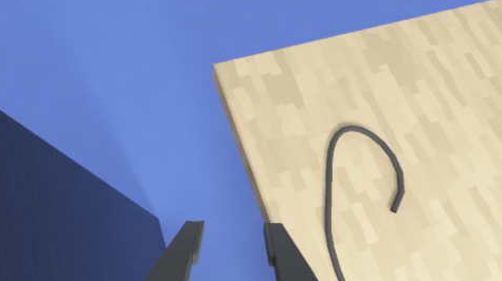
the point at 32,187 lateral offset from the gripper axis: 7.5 inches to the left
forward reach from fingertips to the point at 269,54: 7.8 inches
fingertip-to-point at 269,54 lateral offset: 1.3 inches to the right
forward reach from fingertips to the point at 32,187: 5.8 inches
